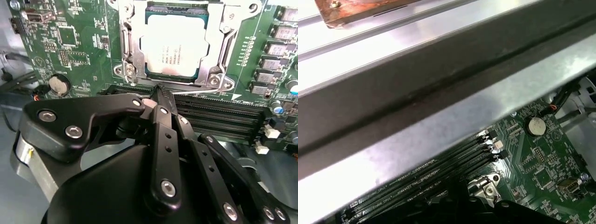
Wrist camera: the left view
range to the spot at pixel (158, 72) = 15 centimetres
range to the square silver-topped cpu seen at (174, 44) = 13 centimetres
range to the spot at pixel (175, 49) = 14 centimetres
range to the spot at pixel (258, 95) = 15 centimetres
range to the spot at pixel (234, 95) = 15 centimetres
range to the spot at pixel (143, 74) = 16 centimetres
